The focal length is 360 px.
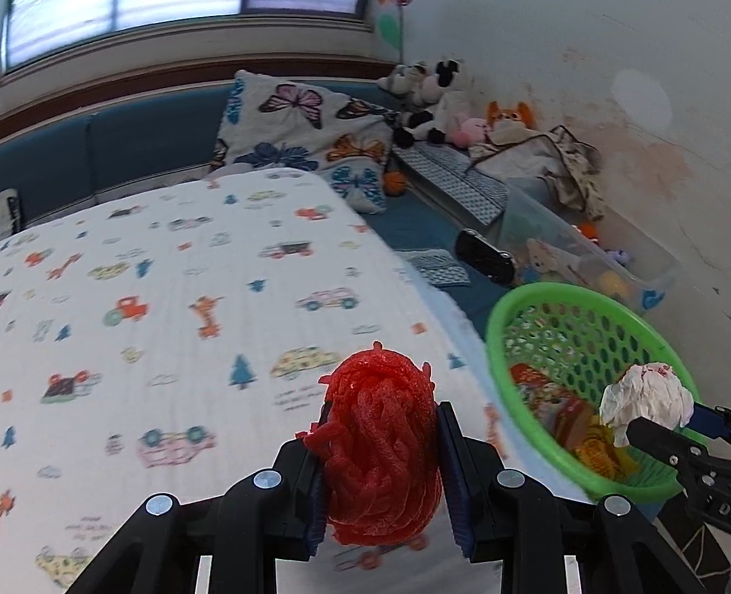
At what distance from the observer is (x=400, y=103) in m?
1.273

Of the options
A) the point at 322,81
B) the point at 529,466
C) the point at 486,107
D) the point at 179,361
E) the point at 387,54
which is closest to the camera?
the point at 529,466

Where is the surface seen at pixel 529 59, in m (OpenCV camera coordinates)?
(0.518, -0.790, 0.917)

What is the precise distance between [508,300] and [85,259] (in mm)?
462

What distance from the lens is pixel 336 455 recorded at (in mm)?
91

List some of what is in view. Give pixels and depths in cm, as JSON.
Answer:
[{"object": "bed sheet", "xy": [149, 303], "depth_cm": 28.6}]

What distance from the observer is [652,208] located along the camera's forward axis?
706mm

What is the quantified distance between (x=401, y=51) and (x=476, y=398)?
5.583 ft

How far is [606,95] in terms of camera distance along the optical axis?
2.399ft

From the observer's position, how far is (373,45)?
1671 mm

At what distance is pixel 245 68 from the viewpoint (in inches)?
47.52

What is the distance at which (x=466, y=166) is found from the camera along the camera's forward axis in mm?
1043

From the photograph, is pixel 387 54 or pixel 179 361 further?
pixel 387 54

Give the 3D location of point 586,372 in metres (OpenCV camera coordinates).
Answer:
(0.295, 0.098, 0.415)

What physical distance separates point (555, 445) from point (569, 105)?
3.429 feet

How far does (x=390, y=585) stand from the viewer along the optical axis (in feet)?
0.487

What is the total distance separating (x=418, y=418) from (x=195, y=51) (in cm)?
195.2

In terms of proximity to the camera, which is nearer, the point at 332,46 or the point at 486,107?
the point at 486,107
